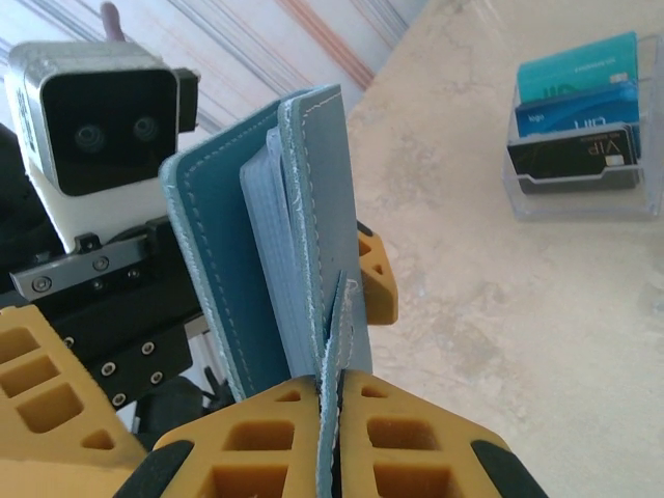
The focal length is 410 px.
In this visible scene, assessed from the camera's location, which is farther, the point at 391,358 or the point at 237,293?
the point at 391,358

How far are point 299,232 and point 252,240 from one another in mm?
19

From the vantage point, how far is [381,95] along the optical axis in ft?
2.07

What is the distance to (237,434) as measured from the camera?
0.07 meters

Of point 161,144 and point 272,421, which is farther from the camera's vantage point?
point 161,144

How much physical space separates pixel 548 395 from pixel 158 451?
12.31 inches

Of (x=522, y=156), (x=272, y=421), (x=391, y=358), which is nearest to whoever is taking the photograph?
(x=272, y=421)

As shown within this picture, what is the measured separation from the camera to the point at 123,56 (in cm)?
12.7

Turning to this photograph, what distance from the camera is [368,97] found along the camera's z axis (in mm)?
656

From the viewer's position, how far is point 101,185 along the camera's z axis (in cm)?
13.7

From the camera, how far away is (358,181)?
575 millimetres

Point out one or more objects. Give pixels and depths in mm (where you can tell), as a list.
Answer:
- tabletop (498, 311): 353 mm
- clear tray (581, 202)
- card holder (265, 239): 92 mm

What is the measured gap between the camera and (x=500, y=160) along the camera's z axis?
0.42 metres

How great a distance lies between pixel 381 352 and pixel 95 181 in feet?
1.12

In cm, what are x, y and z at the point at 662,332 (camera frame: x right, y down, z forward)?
(22.1, 5.7, 26.8)

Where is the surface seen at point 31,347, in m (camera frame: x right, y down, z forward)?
(-0.078, 0.026, 0.107)

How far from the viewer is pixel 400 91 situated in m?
0.60

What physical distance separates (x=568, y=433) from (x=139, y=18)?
663mm
